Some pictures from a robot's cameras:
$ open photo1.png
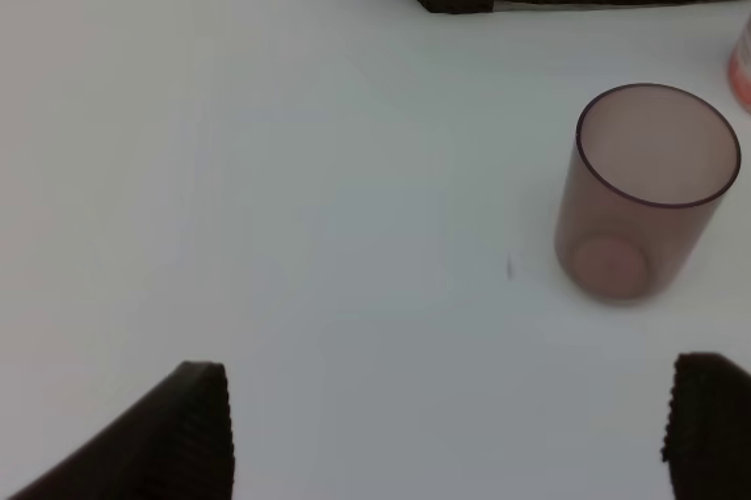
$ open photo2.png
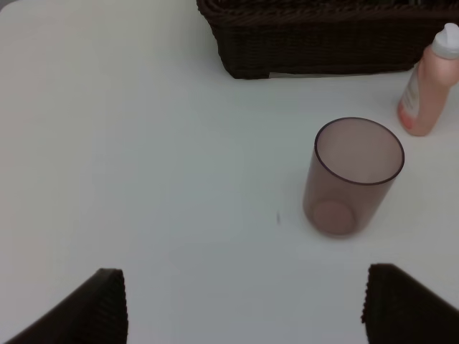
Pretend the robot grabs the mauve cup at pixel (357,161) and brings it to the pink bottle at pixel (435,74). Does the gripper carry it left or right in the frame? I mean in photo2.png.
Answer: right
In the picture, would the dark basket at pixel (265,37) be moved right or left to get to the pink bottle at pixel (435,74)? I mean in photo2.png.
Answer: right
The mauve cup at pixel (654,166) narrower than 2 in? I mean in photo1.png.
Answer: no
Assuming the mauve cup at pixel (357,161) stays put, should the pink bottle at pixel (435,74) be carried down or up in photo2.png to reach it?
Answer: down
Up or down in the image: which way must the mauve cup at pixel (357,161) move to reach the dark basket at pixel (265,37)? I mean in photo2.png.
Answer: up
